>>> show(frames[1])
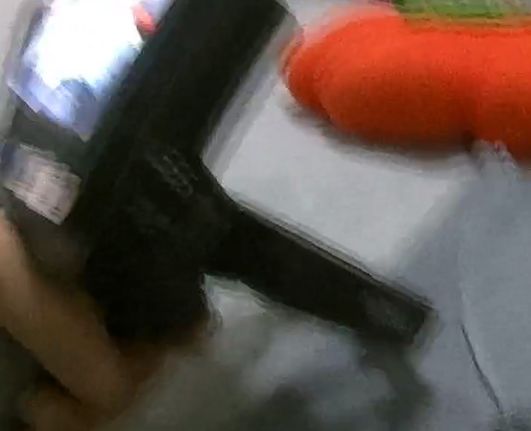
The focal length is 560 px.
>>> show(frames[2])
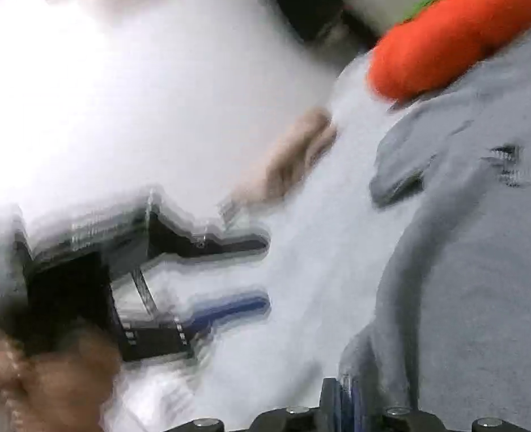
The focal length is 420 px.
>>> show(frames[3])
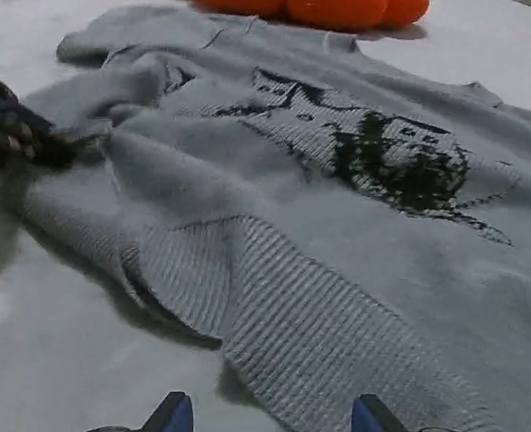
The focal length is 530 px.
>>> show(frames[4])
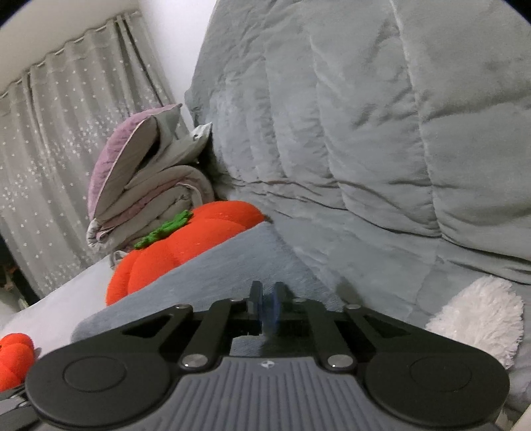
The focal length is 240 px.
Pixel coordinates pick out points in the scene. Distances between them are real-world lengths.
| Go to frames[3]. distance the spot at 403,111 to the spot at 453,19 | 54 centimeters |
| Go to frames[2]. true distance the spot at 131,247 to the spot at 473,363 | 18 centimeters |
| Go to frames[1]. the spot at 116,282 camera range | 15 centimeters |
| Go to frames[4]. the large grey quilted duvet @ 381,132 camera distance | 20 centimeters |
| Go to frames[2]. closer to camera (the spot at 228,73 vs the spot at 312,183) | the spot at 312,183 |
